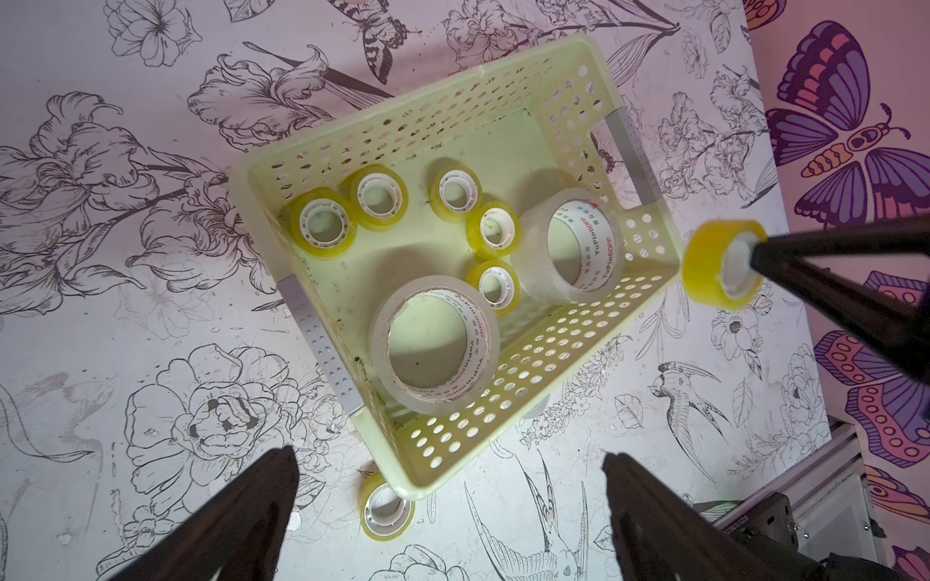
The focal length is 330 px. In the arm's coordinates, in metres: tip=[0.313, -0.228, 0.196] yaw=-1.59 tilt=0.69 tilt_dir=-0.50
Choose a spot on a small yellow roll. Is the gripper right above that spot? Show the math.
Small yellow roll: pixel (492, 226)
Spot straight below the gripper: (370, 383)
Gap right in the picture ≈ 0.111 m
Gap up in the picture ≈ 0.130 m
Picture right, in the arm's axes = (cos(yaw), sin(yaw)) = (cos(-1.59), sin(-1.59)) = (-0.019, -1.000)
Picture up, in the arm's axes = (-sin(yaw), cos(yaw)) = (1.000, -0.019)
Move = gap right · picture right + gap up · picture up = 0.111 · (-0.019, -1.000) + 0.130 · (1.000, -0.019) = (0.128, -0.113) m
New position = tip + move = (0.313, -0.228) + (0.128, -0.113) = (0.441, -0.341) m
Distance to move = √(0.128² + (-0.113)²) = 0.171 m
Lined up (within 0.02 m)? 0.171 ≥ 0.02, so no
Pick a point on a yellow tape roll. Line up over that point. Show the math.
Yellow tape roll: pixel (721, 281)
Spot straight below the gripper: (370, 383)
Gap right in the picture ≈ 0.166 m
Gap up in the picture ≈ 0.062 m
Picture right, in the arm's axes = (cos(yaw), sin(yaw)) = (cos(-1.59), sin(-1.59)) = (-0.019, -1.000)
Picture up, in the arm's axes = (-sin(yaw), cos(yaw)) = (1.000, -0.019)
Move = gap right · picture right + gap up · picture up = 0.166 · (-0.019, -1.000) + 0.062 · (1.000, -0.019) = (0.059, -0.167) m
New position = tip + move = (0.313, -0.228) + (0.059, -0.167) = (0.372, -0.395) m
Distance to move = √(0.059² + (-0.167)²) = 0.177 m
Lined up to begin with (within 0.02 m)? 0.177 ≥ 0.02, so no
